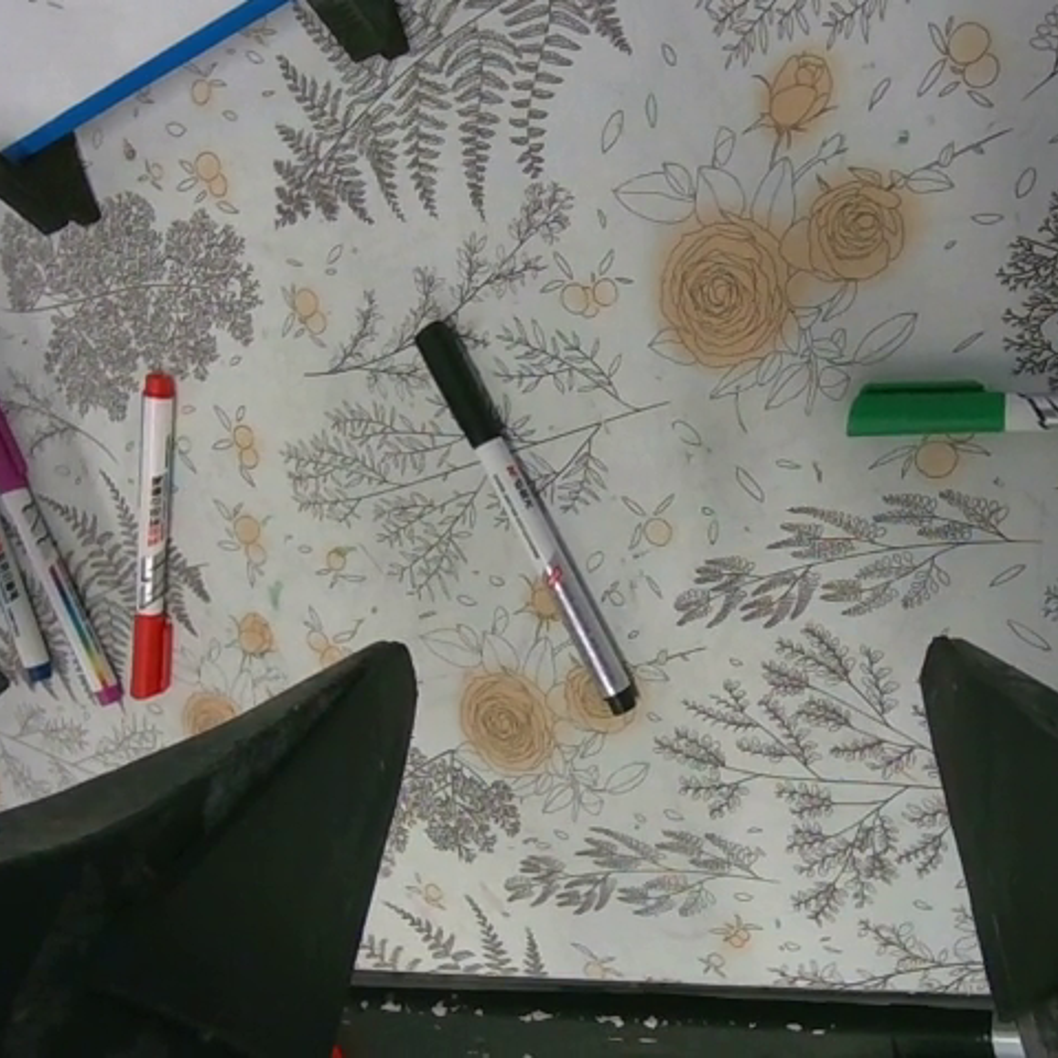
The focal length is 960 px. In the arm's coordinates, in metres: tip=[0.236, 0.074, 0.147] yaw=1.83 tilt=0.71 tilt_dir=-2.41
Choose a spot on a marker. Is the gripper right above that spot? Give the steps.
Marker: pixel (439, 347)
Where the gripper would land: (854, 484)
Offset right in the picture ≈ -0.134 m
Offset up in the picture ≈ 0.039 m
Picture right, in the arm's axes = (cos(yaw), sin(yaw)) = (cos(1.83), sin(1.83)) = (-0.256, 0.967)
Picture up, in the arm's axes = (-sin(yaw), cos(yaw)) = (-0.967, -0.256)
Move = offset right × picture right + offset up × picture up = -0.134 × (-0.256, 0.967) + 0.039 × (-0.967, -0.256) = (-0.003, -0.140) m
New position = tip + move = (0.236, 0.074) + (-0.003, -0.140) = (0.233, -0.066) m
Length of the move = √((-0.003)² + (-0.140)²) = 0.140 m
Lined up (within 0.02 m)? 0.140 ≥ 0.02, so no
